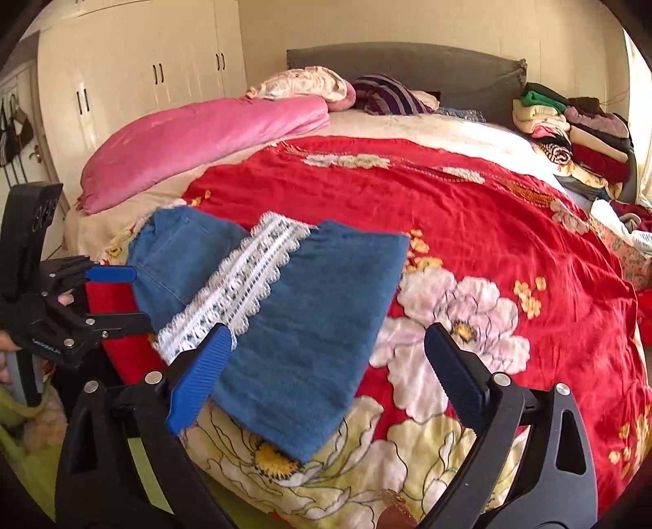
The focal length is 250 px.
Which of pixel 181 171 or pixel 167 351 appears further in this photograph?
pixel 181 171

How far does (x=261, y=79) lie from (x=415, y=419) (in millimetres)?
3183

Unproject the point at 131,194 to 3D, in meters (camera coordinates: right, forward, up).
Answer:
(-0.602, 0.590, 0.204)

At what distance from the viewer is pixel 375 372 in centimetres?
18.0

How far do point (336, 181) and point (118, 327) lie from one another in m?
0.40

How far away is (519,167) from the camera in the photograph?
58.0 cm

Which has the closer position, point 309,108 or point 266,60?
point 309,108

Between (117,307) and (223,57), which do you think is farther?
(223,57)

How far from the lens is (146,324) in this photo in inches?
5.68

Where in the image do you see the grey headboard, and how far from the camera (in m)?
[408, 64], 1.486 m

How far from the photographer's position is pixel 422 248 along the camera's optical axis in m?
0.29

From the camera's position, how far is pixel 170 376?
0.07m

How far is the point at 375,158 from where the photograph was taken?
21.91 inches

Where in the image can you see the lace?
(241,285)

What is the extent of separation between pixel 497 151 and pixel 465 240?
716mm

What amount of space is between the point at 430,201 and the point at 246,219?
0.973 feet

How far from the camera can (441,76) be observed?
1408 millimetres

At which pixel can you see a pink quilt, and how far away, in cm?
[195,143], 67.7 cm

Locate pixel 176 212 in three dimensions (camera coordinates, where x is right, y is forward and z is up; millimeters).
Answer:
(-210, 305, 67)

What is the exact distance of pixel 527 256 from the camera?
24.6 centimetres
